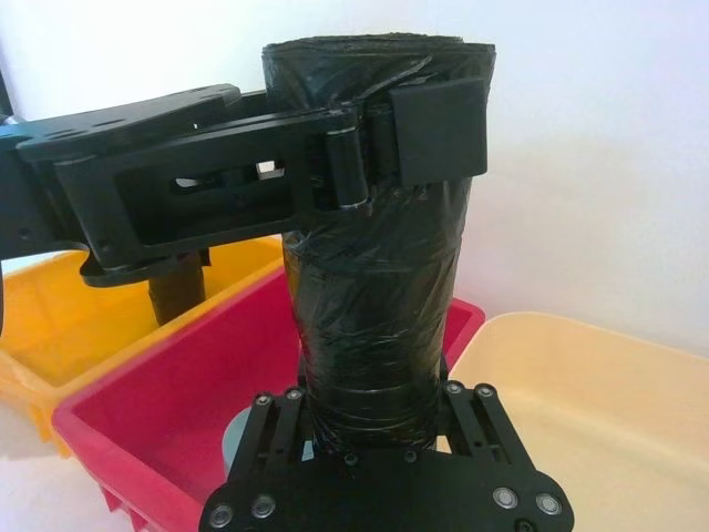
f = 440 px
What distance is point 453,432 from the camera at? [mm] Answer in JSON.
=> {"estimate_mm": 137}
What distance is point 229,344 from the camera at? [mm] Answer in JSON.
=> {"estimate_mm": 339}
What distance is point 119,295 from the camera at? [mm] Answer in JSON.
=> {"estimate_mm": 439}
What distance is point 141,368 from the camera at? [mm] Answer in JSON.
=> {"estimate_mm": 272}
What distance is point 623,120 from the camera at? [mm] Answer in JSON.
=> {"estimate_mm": 296}
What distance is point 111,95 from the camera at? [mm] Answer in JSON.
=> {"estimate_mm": 569}
